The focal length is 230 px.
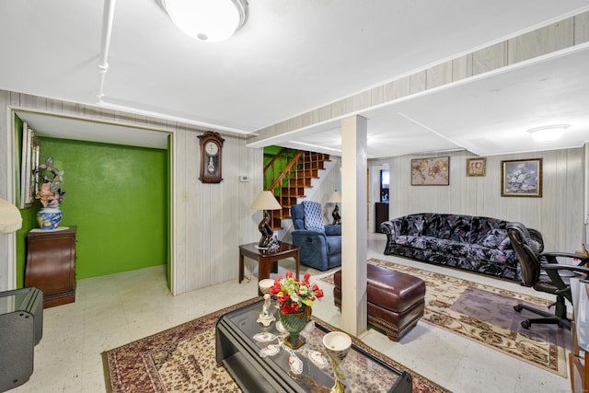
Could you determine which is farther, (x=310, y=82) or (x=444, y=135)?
(x=444, y=135)

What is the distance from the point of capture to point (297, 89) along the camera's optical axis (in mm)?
2082

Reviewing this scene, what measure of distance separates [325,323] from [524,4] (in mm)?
2686

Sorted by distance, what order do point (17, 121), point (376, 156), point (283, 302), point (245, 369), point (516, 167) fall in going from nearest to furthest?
point (283, 302) → point (245, 369) → point (17, 121) → point (516, 167) → point (376, 156)

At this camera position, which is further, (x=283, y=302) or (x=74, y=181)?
(x=74, y=181)

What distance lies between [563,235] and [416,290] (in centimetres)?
390

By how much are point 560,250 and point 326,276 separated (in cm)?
415

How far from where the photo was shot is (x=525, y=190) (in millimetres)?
4383

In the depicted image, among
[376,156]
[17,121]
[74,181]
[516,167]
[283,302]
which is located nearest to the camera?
[283,302]

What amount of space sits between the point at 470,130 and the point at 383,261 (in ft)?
8.65

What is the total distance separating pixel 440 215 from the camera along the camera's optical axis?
504 cm

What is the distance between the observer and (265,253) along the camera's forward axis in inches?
123

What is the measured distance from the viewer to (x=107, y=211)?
3.68m

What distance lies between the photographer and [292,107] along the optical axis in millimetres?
2537

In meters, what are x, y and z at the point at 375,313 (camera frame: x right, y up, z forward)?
(0.78, -1.12, 2.26)

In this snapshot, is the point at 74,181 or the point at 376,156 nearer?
the point at 74,181

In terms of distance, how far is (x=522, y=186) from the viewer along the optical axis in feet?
14.5

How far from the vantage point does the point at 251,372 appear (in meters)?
1.69

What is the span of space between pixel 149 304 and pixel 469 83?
3.81 m

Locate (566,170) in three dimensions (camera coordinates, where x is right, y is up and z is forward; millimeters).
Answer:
(4669, 442, 4031)

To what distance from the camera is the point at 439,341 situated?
2160 millimetres

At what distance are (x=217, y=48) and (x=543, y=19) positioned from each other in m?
1.78

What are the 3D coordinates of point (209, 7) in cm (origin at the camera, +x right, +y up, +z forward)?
(-37, 82, 102)
